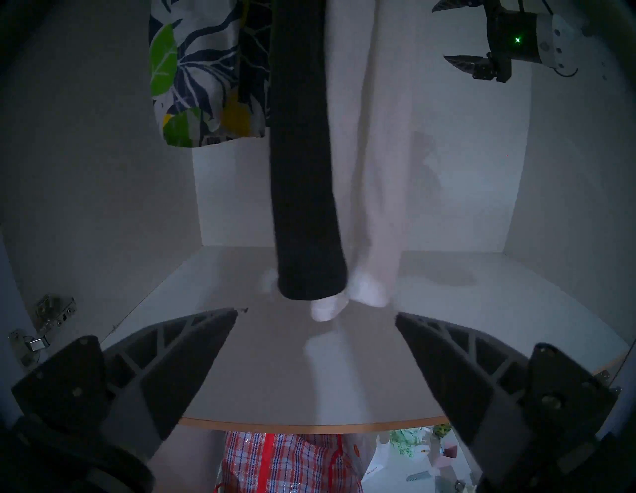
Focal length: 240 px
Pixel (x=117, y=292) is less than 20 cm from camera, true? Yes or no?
No
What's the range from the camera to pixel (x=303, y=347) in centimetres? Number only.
37.3
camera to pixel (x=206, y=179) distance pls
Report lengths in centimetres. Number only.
67.2
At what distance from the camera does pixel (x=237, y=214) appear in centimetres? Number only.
71.3
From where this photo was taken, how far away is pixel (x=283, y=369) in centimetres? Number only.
33.3
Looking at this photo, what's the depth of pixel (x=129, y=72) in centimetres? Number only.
36.5
